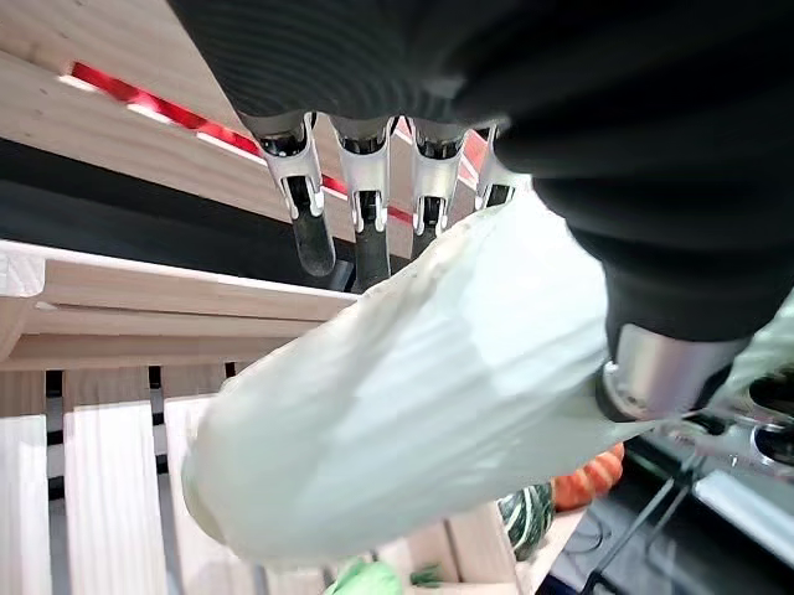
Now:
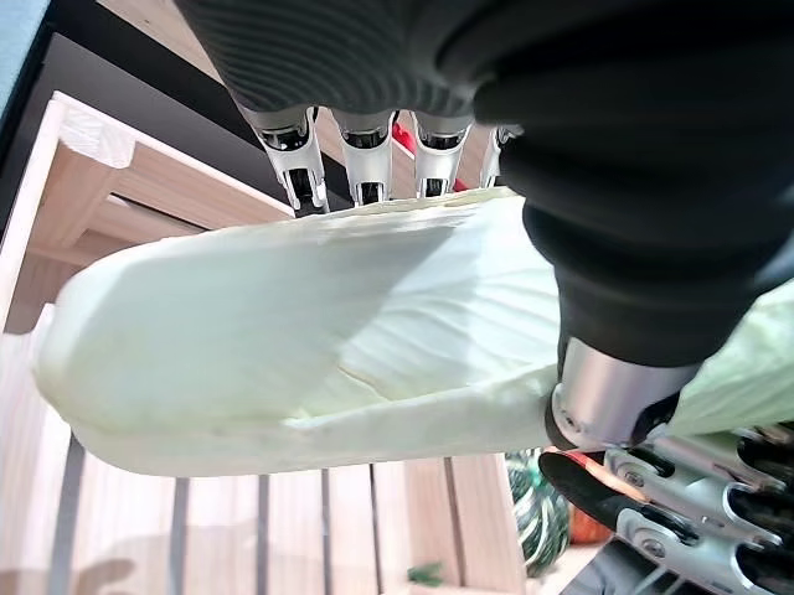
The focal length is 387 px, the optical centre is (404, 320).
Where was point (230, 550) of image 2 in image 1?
out of view
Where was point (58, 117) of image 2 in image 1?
out of view
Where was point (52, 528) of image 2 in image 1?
out of view
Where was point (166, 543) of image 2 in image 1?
out of view
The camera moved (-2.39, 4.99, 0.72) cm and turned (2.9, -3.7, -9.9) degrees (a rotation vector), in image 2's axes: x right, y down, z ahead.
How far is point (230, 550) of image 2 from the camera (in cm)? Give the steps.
Same point in image 1: out of view, so can't triangulate
Depth ≈ 33.8 cm
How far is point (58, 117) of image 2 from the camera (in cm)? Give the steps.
Same point in image 1: out of view, so can't triangulate
Depth ≈ 19.5 cm
